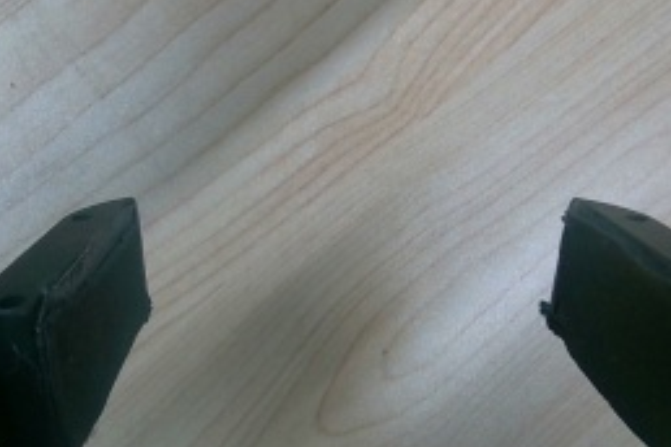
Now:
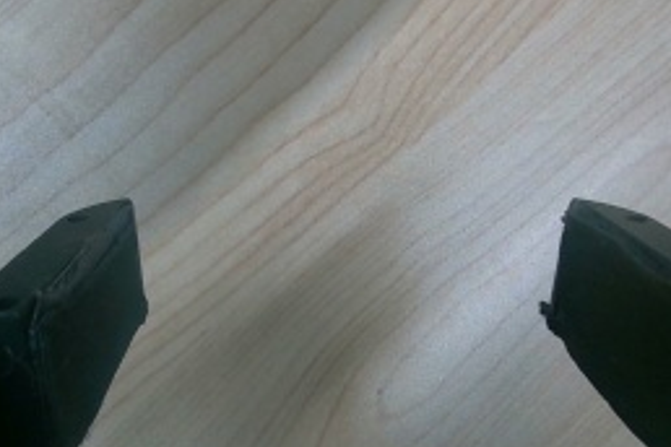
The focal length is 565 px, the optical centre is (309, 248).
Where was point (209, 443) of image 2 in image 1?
[219, 392]
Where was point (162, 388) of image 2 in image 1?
[176, 337]
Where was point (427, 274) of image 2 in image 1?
[434, 241]
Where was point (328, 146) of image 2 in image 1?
[344, 116]
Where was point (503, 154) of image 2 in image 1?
[510, 131]
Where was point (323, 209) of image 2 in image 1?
[337, 175]
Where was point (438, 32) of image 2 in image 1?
[452, 14]
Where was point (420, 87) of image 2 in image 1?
[433, 64]
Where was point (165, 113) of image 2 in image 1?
[191, 78]
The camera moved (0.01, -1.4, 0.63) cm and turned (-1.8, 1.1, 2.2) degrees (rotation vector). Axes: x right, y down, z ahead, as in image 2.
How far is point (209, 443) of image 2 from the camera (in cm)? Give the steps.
Same point in image 1: (219, 392)
Lens distortion: small
Without the rotation = (219, 392) rotated by (1.8, -1.1, -2.2) degrees = (214, 377)
Disparity in y = 377 - 443 = -66 px
Pixels from centre = 377 - 248 = 129 px
Depth = (focal length * move down - pixels from centre * move ahead) / disparity = (565 * (-1.4) - 129 * 0.63) / (-66) = (-791 - 81.27) / (-66) = -872.27 / (-66) = 13.2 cm
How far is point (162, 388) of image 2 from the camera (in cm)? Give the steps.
Same point in image 1: (176, 337)
Lens distortion: small
Without the rotation = (176, 337) rotated by (1.8, -1.1, -2.2) degrees = (168, 325)
Disparity in y = 325 - 388 = -63 px
Pixels from centre = 325 - 248 = 77 px
Depth = (focal length * move down - pixels from centre * move ahead) / disparity = (565 * (-1.4) - 77 * 0.63) / (-63) = (-791 - 48.51) / (-63) = -839.51 / (-63) = 13.3 cm
